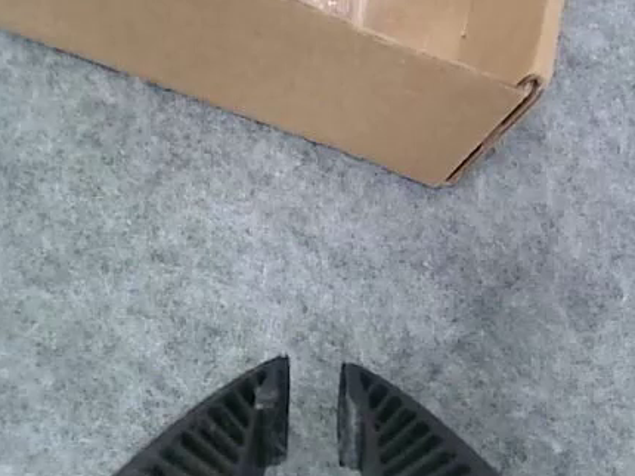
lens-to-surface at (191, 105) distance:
18.4 cm
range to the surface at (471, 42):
19.3 cm
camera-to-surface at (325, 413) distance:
16.3 cm
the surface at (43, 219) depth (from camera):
16.7 cm
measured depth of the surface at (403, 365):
17.0 cm
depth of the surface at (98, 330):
16.0 cm
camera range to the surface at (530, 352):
17.8 cm
